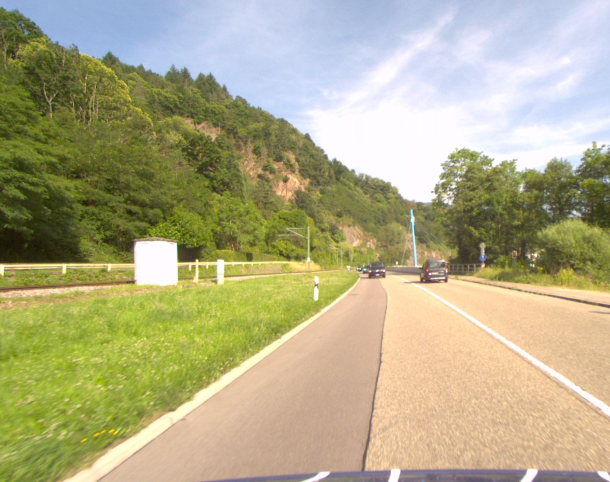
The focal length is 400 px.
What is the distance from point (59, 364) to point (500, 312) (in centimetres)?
1073

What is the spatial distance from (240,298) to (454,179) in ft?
151

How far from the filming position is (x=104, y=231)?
43.0 m

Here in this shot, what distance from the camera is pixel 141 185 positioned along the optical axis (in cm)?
4294

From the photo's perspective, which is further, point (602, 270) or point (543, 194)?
point (543, 194)

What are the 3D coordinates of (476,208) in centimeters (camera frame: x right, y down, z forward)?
(2023, -390, 4432)

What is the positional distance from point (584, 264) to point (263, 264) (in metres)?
52.4

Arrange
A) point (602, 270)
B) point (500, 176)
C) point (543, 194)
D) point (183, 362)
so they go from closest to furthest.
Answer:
point (183, 362)
point (602, 270)
point (543, 194)
point (500, 176)

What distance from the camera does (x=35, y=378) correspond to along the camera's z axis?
615 cm

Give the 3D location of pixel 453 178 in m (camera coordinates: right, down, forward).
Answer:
(22.22, -9.34, 56.79)

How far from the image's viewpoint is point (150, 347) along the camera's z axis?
318 inches

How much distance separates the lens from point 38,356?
734 cm

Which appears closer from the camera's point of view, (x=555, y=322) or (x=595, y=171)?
(x=555, y=322)

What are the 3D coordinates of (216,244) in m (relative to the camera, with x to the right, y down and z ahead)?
(-12.98, 0.69, 69.99)

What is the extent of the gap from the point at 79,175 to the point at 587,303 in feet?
152

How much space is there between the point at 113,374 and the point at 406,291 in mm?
18558

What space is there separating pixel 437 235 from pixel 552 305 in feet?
137

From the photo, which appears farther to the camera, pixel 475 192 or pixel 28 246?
pixel 475 192

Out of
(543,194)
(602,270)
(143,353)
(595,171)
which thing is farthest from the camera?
(543,194)

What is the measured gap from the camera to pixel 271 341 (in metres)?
8.53

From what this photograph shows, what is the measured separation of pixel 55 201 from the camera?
31522 millimetres

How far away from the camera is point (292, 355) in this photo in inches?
309

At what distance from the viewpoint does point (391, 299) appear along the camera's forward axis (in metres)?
18.1
